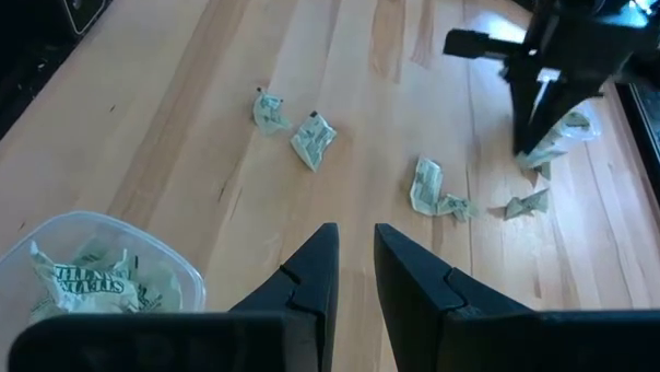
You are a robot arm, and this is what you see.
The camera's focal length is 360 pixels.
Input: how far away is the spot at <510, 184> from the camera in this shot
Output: 399 millimeters
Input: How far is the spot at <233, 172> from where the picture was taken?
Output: 270 millimeters
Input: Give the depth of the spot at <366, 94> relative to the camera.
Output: 364 millimeters
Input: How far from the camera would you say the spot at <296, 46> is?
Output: 352 millimeters
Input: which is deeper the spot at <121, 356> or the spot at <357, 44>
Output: The spot at <357, 44>
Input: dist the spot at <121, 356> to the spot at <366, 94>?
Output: 353 millimeters
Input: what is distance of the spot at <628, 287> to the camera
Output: 410 millimeters
